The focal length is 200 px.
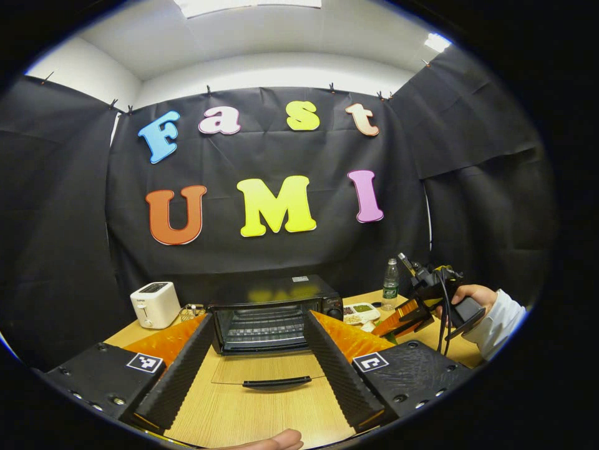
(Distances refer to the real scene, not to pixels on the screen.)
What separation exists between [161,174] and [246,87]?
2.430 ft

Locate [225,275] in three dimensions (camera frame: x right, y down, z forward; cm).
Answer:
(-29.8, 23.9, 75.3)

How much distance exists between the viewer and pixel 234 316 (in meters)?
0.549

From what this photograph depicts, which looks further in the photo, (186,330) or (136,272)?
(136,272)

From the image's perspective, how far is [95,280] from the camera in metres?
0.470

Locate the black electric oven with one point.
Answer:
(273,312)

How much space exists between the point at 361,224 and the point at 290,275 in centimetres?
41.6

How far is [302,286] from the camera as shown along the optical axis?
51.6 cm

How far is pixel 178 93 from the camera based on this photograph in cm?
76.1

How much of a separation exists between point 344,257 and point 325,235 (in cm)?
14.4

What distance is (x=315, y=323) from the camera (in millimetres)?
119

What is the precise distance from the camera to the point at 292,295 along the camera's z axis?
44.6 cm

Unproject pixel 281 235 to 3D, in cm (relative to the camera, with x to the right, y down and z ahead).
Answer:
(-7.6, 4.8, 82.2)

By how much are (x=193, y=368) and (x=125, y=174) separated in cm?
103.3

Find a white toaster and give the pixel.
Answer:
[155, 304]

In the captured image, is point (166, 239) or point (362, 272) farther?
point (362, 272)

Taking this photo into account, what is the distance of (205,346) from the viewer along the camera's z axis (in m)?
0.099

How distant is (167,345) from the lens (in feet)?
0.232

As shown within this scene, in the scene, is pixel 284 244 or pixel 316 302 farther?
pixel 284 244
